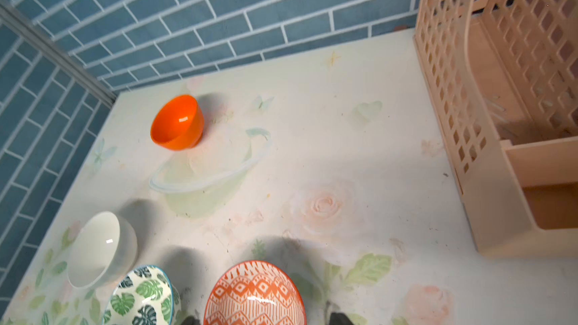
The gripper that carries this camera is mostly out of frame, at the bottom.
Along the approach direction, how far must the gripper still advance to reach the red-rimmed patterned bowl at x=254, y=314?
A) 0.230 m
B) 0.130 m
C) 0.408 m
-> B)
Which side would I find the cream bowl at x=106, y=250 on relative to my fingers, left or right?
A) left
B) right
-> A)
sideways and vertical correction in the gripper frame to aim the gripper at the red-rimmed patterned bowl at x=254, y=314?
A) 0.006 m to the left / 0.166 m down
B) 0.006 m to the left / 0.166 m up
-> A)
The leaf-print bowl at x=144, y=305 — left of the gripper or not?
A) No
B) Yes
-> B)
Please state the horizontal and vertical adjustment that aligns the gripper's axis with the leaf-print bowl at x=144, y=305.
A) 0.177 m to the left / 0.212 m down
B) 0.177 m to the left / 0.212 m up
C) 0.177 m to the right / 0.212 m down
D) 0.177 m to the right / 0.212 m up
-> A)
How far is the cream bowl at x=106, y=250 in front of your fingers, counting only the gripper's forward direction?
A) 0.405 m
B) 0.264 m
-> B)
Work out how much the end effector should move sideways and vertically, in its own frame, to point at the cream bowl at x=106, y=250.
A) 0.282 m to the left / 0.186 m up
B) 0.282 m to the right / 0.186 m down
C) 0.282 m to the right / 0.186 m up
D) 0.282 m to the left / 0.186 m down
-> D)
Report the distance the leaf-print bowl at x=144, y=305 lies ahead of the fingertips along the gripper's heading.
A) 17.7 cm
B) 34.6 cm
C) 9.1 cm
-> A)
